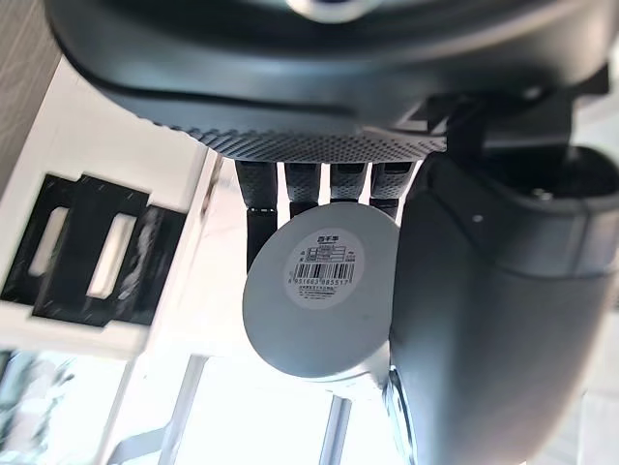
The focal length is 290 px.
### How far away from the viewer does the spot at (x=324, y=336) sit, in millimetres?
98

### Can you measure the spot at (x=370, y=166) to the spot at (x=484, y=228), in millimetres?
90

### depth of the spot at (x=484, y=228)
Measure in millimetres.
46

